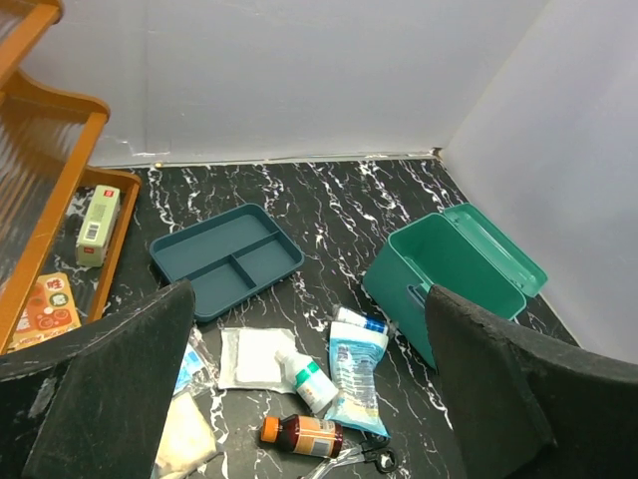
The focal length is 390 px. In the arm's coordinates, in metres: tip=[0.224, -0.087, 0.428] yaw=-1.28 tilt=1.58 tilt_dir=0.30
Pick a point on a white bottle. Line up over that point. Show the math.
White bottle: at (302, 371)
Spot straight below the gripper: below the image
Offset right in the image ≈ 0.113 m
Offset up in the image ≈ 0.129 m
Image right, in the arm's axes = (cos(yaw), sin(yaw)) = (cos(-1.28), sin(-1.28)) = (0.287, -0.958)
Image up, in the arm's axes = (-sin(yaw), cos(yaw)) = (0.958, 0.287)
Move = offset right × image right + offset up × image up = 0.113 × (0.287, -0.958) + 0.129 × (0.958, 0.287) = (0.156, -0.071) m
Goal = tip + move = (0.224, -0.087) + (0.156, -0.071) = (0.380, -0.158) m
Length of the move = √(0.156² + (-0.071)²) = 0.171 m
Already lined up (within 0.02 m)? 0.171 ≥ 0.02, so no
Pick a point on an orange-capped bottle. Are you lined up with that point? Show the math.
Orange-capped bottle: at (300, 434)
Spot straight below the gripper: below the image
Offset right in the image ≈ 0.113 m
Offset up in the image ≈ 0.050 m
Image right, in the arm's axes = (cos(yaw), sin(yaw)) = (cos(-1.28), sin(-1.28)) = (0.287, -0.958)
Image up, in the arm's axes = (-sin(yaw), cos(yaw)) = (0.958, 0.287)
Move = offset right × image right + offset up × image up = 0.113 × (0.287, -0.958) + 0.050 × (0.958, 0.287) = (0.080, -0.094) m
Goal = tip + move = (0.224, -0.087) + (0.080, -0.094) = (0.304, -0.181) m
Length of the move = √(0.080² + (-0.094)²) = 0.123 m
Lined up (within 0.02 m)? 0.123 ≥ 0.02, so no
